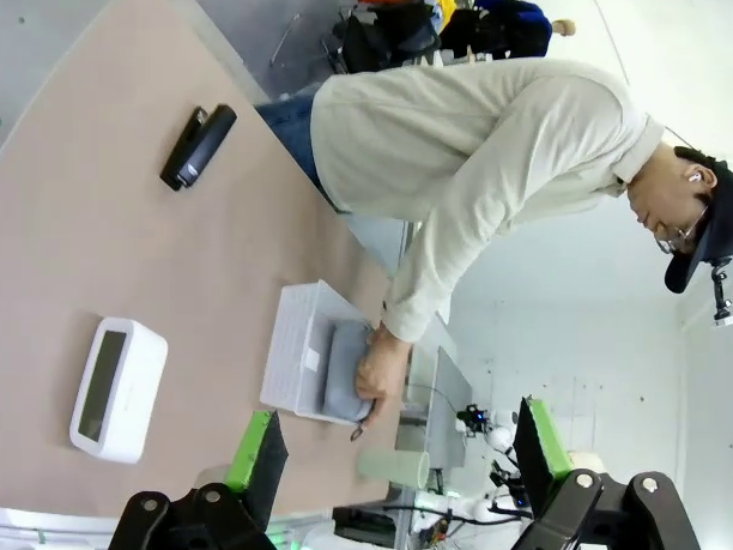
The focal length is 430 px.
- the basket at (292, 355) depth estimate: 0.64 m.
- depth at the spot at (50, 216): 0.34 m.
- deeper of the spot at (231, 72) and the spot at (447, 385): The spot at (447, 385).
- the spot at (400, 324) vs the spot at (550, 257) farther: The spot at (550, 257).
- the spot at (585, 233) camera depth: 2.91 m.
